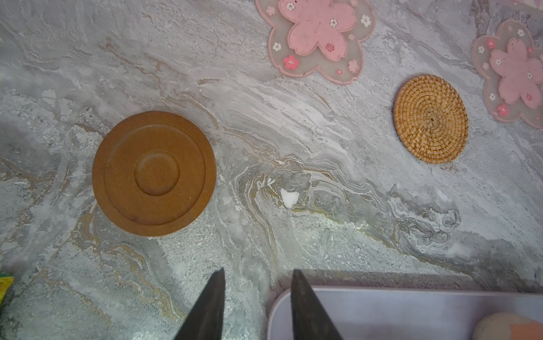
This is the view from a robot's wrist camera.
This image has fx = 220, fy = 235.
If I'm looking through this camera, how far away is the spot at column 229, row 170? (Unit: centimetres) 22.4 centimetres
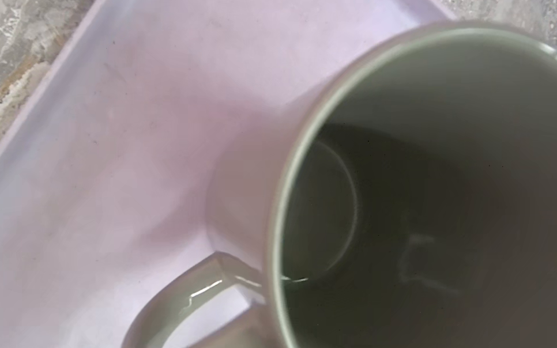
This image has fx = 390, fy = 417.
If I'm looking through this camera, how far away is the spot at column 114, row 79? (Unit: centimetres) 16.5 centimetres
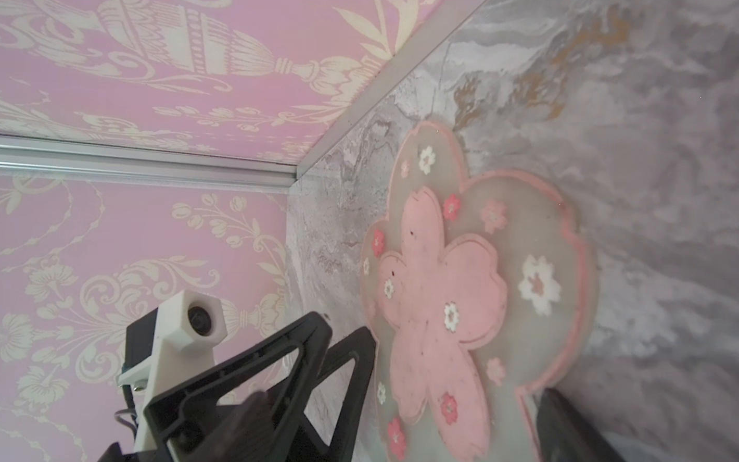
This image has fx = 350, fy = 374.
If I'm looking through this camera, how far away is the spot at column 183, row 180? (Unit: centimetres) 52.7 centimetres
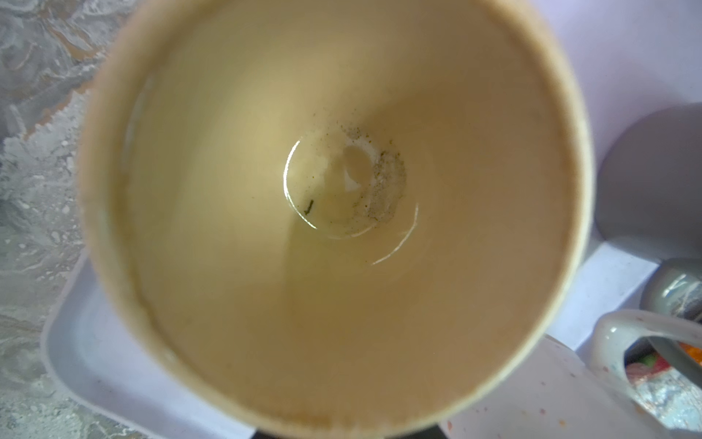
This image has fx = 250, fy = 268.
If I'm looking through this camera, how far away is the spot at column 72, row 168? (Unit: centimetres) 12.1 centimetres
